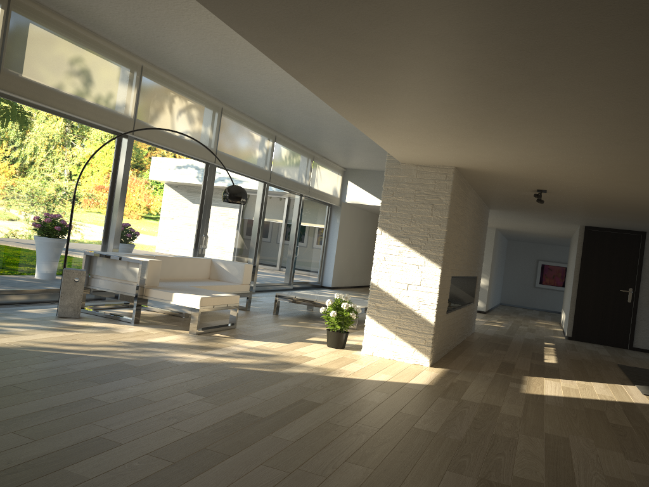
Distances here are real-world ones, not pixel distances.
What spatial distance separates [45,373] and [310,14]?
8.96 ft

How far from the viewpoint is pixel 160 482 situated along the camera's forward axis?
2.23 m

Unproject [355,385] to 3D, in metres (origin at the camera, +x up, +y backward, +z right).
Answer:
(-1.14, -4.27, 0.24)

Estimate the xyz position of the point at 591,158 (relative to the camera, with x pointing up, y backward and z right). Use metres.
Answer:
(0.60, -4.32, 2.06)

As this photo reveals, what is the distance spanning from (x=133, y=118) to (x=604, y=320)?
314 inches

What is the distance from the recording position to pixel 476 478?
2714 mm

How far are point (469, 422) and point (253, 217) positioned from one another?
23.3 ft

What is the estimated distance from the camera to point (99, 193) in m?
6.83

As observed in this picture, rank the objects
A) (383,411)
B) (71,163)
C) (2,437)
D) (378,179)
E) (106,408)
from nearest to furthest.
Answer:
(2,437)
(106,408)
(383,411)
(71,163)
(378,179)

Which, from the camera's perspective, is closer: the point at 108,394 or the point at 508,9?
the point at 508,9

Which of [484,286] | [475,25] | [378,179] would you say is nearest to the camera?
[475,25]

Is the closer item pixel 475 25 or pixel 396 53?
pixel 475 25

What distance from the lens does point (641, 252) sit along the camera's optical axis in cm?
921

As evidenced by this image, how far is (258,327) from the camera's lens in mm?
6473

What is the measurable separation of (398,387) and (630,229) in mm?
6590

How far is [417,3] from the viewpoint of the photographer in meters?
2.09

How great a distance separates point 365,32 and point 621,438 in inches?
125

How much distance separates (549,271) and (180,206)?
12.0 m

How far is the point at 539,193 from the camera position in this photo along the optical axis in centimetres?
632

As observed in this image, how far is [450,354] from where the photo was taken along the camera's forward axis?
6370mm

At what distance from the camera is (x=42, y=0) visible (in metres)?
5.50

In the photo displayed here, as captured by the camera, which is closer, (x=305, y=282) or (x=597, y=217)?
(x=597, y=217)

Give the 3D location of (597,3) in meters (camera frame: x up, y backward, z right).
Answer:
(0.79, -1.91, 0.93)
